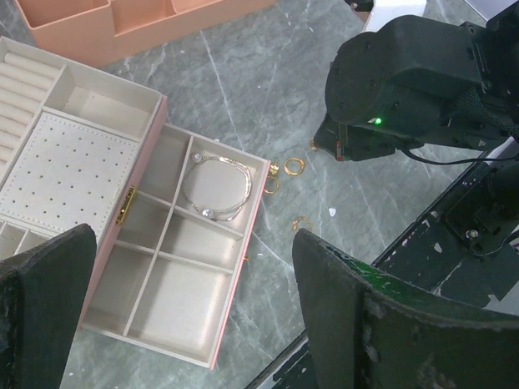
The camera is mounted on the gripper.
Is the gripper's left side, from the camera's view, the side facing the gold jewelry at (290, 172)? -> no
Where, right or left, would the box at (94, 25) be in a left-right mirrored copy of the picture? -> right
